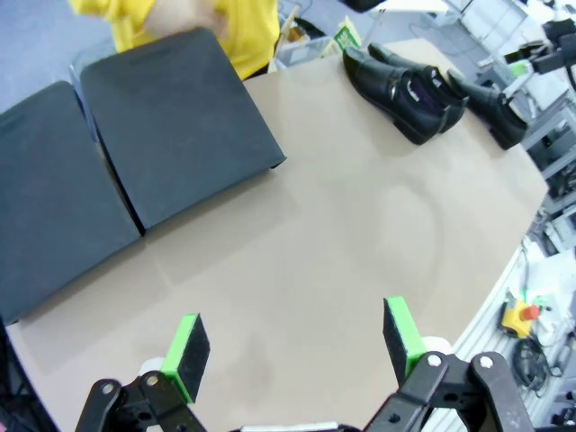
Query: Does the surface at (557, 105) or the surface at (49, 259) sit farther from the camera?
Result: The surface at (557, 105)
Query: How much is the distance from the surface at (463, 58) to the surface at (49, 259), in inches? Roughly is fine.
Result: 137 inches
Query: How much depth separates the surface at (222, 109) from the surface at (463, 58), in inches? Roughly is fine.
Result: 87 inches
Query: For this image, is the camera closer to the surface at (570, 205) or not, when compared with the surface at (98, 135)?
Result: No
